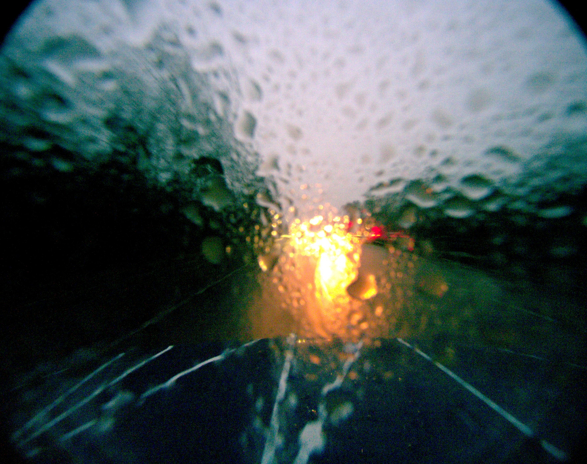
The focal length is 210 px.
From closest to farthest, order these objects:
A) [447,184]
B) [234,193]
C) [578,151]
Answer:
[578,151]
[447,184]
[234,193]

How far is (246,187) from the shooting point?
4615 centimetres

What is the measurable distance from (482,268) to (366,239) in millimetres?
18986

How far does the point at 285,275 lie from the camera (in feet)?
26.3

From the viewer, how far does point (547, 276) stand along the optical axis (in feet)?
23.6

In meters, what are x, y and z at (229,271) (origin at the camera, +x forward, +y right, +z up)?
(9.46, -2.97, -1.68)

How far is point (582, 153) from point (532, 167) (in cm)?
367

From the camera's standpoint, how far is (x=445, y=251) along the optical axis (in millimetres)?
12604

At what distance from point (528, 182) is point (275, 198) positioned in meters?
38.7

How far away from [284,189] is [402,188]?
37.3 m

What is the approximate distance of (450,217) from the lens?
43.1 meters

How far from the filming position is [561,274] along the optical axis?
25.9ft

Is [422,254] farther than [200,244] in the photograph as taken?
No

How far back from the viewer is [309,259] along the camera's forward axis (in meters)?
12.6

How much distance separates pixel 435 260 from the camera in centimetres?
1211

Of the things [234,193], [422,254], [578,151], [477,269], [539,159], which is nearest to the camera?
[477,269]

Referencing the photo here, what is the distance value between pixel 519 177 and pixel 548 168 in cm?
279

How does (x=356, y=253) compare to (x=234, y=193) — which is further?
(x=234, y=193)

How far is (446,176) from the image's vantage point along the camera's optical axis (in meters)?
50.9

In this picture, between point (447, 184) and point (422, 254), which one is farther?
point (447, 184)

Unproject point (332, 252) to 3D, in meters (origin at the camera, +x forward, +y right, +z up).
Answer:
(18.18, 3.30, -1.58)

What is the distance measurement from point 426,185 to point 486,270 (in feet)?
160

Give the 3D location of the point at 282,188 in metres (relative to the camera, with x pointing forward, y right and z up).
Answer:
(46.04, -2.62, 10.28)
